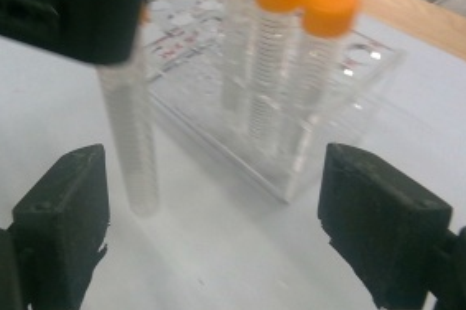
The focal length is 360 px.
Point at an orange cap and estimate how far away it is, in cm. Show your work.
Position in the image: (331, 7)
Endpoints: (305, 11), (356, 11)
Size in pixels = 356 - 305 = 51 px
Actual size ~ 1.8 cm
Distance from the camera = focal length * actual size / size in pixels = 360 * 1.8 / 51 = 12.7 cm
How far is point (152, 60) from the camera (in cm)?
27.0
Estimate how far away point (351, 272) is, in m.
0.197
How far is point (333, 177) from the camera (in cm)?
9.2
